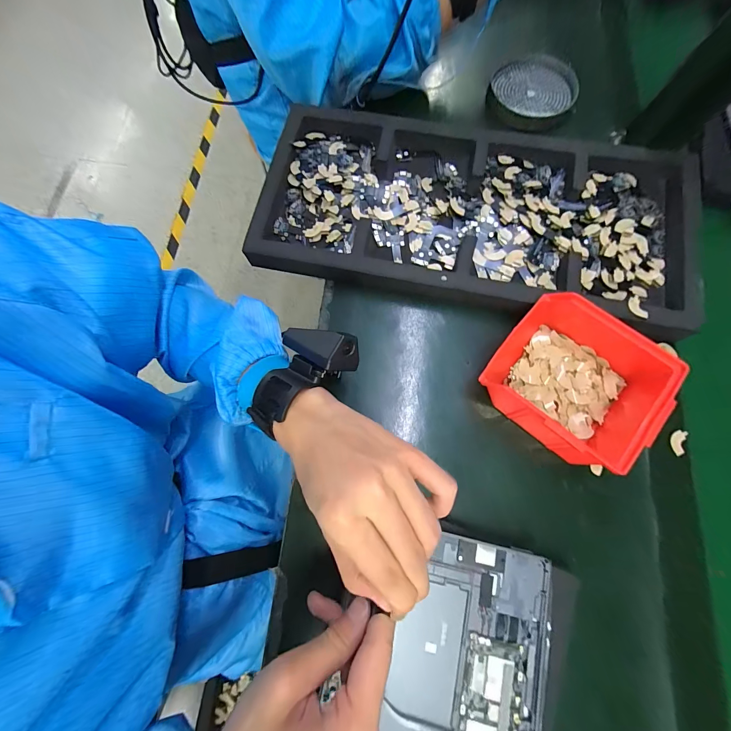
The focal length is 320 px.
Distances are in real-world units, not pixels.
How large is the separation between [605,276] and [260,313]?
0.372 meters

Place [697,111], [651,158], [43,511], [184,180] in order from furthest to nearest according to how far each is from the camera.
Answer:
[184,180] > [651,158] > [697,111] > [43,511]

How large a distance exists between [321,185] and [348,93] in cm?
14.1

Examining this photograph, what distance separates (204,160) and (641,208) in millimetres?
1512

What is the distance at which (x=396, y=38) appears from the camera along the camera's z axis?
14.25 inches

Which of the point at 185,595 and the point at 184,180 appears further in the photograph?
the point at 184,180

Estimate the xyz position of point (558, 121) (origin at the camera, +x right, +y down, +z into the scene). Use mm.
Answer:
(254, -321, 419)

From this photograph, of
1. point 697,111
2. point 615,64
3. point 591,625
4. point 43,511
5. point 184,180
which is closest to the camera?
point 43,511

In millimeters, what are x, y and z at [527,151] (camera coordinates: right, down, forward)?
(197, -259, 386)

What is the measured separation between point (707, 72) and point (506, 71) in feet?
0.753

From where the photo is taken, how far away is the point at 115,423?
0.735 feet

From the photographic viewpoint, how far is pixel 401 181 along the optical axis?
0.393 metres

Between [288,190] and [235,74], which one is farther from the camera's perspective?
[235,74]

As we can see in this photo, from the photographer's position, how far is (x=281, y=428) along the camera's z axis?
24.3 cm

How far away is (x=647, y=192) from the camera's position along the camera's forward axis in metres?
0.370

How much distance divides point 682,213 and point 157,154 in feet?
5.636

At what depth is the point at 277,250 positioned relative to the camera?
0.355m

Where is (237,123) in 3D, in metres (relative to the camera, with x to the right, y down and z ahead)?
(-0.551, -1.041, 1.366)

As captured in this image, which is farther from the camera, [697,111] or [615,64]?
[615,64]

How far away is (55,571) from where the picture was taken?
0.195 meters

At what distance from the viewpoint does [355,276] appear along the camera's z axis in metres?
0.355

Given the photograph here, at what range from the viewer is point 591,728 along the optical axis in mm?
256

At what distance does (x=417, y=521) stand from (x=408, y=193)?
36.3 cm
